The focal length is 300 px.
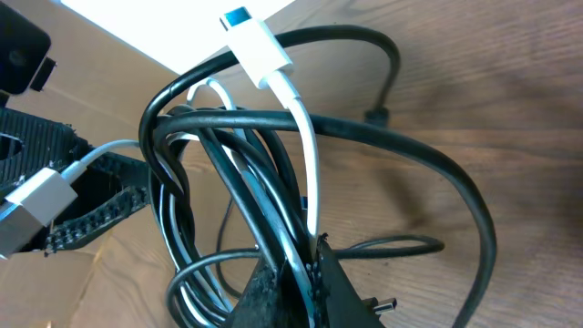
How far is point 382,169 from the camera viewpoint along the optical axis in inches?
10.62

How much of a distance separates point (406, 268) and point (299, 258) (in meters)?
0.17

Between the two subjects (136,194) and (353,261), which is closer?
(136,194)

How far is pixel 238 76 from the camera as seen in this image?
604mm

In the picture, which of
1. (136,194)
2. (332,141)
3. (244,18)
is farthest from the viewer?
(332,141)

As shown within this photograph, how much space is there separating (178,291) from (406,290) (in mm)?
160

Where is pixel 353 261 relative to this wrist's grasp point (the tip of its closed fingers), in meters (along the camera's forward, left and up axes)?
(0.160, -0.056, -0.051)

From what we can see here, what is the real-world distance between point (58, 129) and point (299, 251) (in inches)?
6.79

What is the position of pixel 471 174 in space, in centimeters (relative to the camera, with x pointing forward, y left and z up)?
(21.2, -13.2, -0.9)

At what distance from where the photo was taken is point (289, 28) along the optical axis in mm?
522

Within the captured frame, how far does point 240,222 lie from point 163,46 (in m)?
0.68

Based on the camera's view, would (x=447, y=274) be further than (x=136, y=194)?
Yes

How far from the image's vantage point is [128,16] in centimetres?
75.2

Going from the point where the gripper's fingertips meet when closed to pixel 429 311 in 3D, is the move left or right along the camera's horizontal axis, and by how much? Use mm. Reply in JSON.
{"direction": "right", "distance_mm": 95}

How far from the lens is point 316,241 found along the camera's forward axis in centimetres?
8.6

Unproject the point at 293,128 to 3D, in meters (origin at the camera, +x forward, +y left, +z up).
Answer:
(0.084, -0.001, 0.010)

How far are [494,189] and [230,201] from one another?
0.33 metres

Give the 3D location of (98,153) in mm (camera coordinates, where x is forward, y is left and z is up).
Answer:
(168, 109, 5)

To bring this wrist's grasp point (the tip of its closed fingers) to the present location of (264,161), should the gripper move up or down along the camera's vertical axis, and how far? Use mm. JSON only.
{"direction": "up", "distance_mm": 35}

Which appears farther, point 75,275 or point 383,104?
point 75,275

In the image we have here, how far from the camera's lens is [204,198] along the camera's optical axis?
50.3cm

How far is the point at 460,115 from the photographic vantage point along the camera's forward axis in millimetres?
236

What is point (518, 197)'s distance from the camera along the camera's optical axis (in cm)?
18.7

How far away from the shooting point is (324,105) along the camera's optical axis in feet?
1.21

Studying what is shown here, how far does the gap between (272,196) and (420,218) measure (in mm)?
178

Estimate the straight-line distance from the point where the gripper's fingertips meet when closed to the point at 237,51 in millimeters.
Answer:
73

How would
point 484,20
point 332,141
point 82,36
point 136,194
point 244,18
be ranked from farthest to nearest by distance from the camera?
point 82,36 > point 332,141 > point 484,20 > point 136,194 > point 244,18
